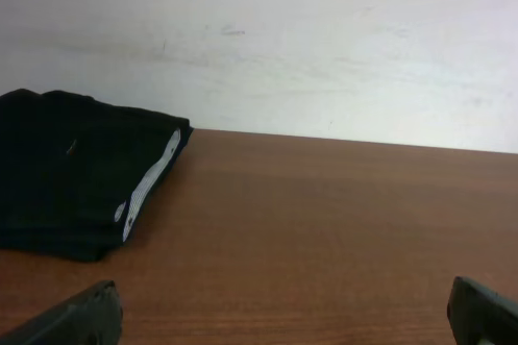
After going 20 centimeters forward, am I still short of the black cloth at (x=65, y=156)?
yes
Left or right of the claw is the black cloth at (x=65, y=156)?
left
